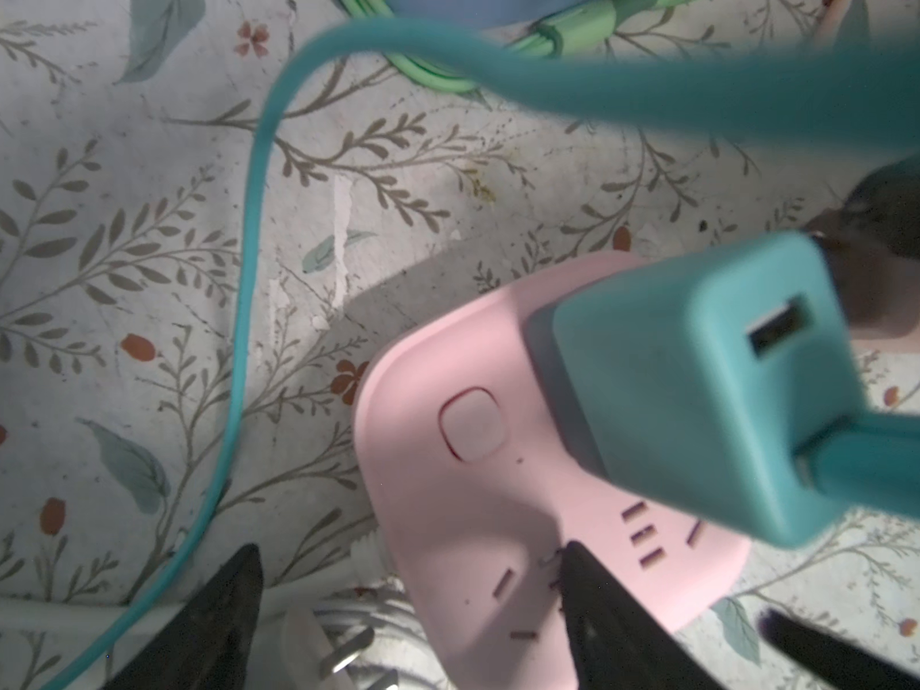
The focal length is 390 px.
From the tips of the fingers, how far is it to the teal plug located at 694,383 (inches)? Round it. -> Approximately 3 in.
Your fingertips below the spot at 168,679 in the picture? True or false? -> False.
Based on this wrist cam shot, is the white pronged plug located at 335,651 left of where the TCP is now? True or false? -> True.
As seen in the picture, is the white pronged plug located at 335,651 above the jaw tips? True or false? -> False.
